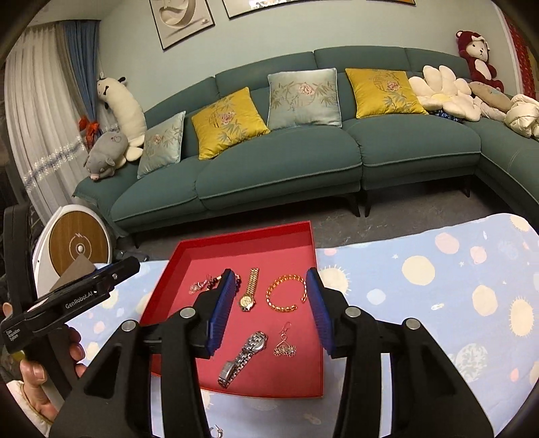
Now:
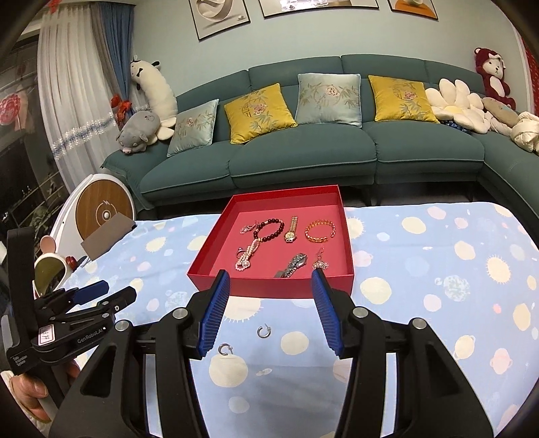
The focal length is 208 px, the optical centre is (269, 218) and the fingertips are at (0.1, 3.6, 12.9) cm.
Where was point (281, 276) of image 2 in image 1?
[230, 370]
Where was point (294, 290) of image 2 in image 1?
[249, 387]
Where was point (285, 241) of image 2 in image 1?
[241, 309]
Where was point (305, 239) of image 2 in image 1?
[266, 307]
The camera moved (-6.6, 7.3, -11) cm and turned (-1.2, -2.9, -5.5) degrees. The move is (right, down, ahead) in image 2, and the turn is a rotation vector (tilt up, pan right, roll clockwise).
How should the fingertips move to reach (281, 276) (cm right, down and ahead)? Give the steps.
In image 1: (230, 370)
Lens distortion: too large to triangulate
Estimated depth: about 30.7 cm
Right of the camera: about 1.7 cm
Down from the camera: about 8.8 cm
Offset = (right, down, depth) - fingertips = (1.7, 8.8, 30.7) - (0.1, 3.6, 12.9) = (1.6, 5.2, 17.8) cm
Would closing now pinch that exact spot? no
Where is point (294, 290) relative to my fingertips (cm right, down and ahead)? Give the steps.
In image 1: (249, 387)
Lens distortion: too large to triangulate
Estimated depth: about 26.2 cm
Right of the camera: about 3.3 cm
Down from the camera: about 9.5 cm
Offset = (right, down, depth) - fingertips = (3.3, 9.5, 26.2) - (0.1, 3.6, 12.9) = (3.2, 5.9, 13.3) cm
Would closing now pinch that exact spot? no
